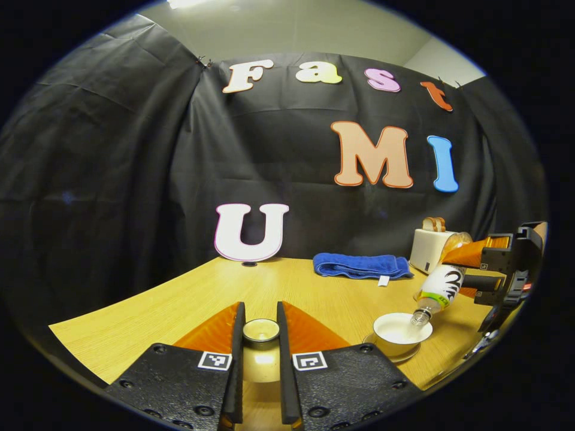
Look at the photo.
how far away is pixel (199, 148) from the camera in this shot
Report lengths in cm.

Maybe 74.3cm.

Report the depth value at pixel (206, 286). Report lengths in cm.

Looks like 37.8cm.

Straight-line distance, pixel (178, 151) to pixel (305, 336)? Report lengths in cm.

~84.5cm

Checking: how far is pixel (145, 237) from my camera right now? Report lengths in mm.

The camera is 504mm from pixel (145, 237).

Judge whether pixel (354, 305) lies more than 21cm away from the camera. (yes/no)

yes

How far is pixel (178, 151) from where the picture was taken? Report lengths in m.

I'd say 0.676m.

